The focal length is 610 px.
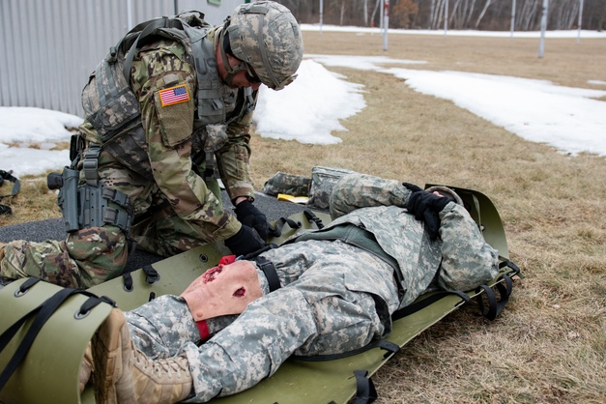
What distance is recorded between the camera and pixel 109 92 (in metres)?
3.36

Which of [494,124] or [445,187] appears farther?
[494,124]

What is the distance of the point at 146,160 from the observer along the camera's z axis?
3456 mm

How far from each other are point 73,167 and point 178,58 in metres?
0.90

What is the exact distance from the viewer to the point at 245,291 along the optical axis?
8.50ft

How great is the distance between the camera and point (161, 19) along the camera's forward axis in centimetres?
330

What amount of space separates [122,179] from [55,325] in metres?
1.70

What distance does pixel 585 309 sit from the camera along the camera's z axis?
330cm

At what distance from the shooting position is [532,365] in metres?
2.72

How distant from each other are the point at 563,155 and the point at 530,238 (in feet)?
11.4

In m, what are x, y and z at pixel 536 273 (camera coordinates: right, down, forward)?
(1.48, 0.45, 3.85)

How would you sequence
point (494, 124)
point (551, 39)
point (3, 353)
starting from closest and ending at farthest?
point (3, 353) → point (494, 124) → point (551, 39)

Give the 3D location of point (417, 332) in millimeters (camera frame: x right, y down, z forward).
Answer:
(509, 585, 2719)

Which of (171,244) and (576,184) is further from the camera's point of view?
(576,184)

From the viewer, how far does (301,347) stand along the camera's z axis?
97.8 inches

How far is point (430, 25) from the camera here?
6294 cm

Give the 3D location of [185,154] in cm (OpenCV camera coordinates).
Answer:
(-63, -26, 324)

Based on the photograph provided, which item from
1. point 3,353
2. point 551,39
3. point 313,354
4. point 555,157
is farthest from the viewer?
point 551,39

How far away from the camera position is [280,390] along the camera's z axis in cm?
234

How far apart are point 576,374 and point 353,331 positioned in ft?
3.32

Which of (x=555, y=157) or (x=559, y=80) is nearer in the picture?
(x=555, y=157)

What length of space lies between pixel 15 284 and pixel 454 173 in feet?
17.2

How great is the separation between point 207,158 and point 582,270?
2.48 m
